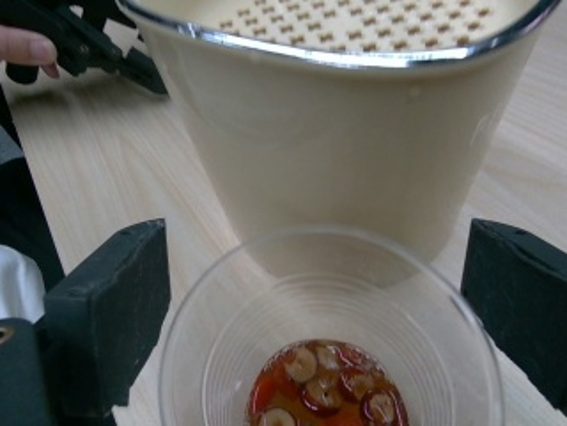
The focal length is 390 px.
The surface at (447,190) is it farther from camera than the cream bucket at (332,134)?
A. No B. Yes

B. Yes

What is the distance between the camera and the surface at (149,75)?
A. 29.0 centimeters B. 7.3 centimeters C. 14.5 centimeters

A. 29.0 centimeters

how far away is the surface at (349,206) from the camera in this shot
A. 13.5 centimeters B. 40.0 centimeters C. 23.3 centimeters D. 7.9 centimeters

A. 13.5 centimeters

